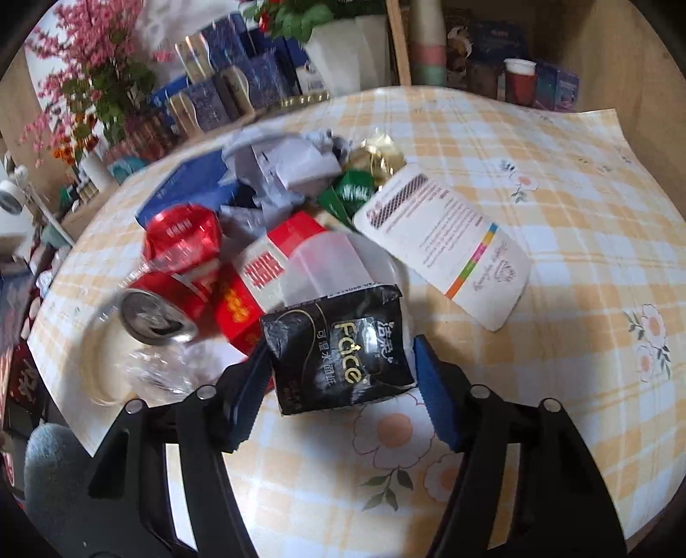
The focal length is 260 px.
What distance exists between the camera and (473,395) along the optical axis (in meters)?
0.07

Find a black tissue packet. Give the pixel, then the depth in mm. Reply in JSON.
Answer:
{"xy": [339, 348], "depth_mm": 105}

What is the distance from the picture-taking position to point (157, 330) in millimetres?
131

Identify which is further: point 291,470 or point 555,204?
point 555,204

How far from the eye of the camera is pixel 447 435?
0.209 feet

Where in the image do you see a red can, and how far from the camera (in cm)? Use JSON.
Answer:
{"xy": [163, 301], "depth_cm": 11.9}

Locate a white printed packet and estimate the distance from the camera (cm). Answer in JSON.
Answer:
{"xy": [446, 241], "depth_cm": 14.7}

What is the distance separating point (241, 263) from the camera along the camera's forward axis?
161 millimetres

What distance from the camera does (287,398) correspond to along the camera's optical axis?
0.346 ft

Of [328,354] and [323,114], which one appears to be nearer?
[328,354]

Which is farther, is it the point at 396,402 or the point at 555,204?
the point at 555,204

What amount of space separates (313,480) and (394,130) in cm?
35.0

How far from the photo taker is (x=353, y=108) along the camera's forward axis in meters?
0.37

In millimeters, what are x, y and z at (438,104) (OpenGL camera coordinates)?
(152, 273, -339)

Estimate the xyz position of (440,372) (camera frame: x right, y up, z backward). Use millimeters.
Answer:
(34, -35, -85)

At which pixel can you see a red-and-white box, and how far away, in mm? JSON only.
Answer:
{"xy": [257, 275], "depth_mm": 153}

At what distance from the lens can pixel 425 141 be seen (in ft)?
0.86

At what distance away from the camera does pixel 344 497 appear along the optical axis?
0.09 metres

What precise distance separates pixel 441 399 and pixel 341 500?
0.244ft

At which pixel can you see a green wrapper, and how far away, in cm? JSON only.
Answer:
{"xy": [352, 189], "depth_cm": 17.1}

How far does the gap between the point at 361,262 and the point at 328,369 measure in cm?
6.3

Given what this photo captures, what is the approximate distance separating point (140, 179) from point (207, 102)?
0.956 feet
